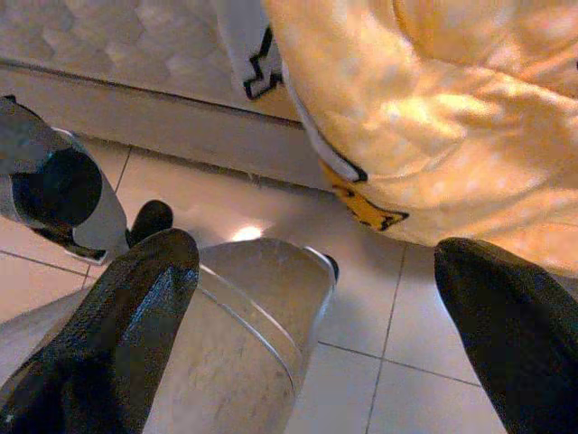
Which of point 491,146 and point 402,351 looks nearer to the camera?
point 491,146

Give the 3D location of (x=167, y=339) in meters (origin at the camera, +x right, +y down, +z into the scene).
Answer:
(-0.027, 0.028, 0.082)

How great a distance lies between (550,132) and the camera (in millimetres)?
225

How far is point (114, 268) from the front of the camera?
0.076 meters

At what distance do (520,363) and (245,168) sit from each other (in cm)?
58.9

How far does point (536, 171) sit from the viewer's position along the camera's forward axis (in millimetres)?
249

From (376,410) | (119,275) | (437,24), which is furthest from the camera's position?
(376,410)

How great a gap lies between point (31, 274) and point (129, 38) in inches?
22.67

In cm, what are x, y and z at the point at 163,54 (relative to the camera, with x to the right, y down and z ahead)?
(-12.0, -15.2, 35.2)

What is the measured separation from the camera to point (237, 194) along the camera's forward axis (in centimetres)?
69.5

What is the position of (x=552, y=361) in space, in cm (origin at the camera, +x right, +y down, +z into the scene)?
(4.5, 2.5, 6.2)

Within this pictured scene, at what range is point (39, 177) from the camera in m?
0.375

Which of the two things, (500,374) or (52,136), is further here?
(52,136)

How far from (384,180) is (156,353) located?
217 mm

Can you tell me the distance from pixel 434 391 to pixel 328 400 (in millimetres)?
180

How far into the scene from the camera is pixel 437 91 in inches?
8.82

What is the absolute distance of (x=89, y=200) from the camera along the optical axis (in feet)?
1.440

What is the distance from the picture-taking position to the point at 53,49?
40.2 centimetres

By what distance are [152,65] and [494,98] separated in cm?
31.9

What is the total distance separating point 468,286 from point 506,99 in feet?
0.578

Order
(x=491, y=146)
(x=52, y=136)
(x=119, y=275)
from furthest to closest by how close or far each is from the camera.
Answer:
(x=52, y=136) → (x=491, y=146) → (x=119, y=275)

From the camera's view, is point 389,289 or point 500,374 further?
point 389,289

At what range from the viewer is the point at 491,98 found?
219 mm
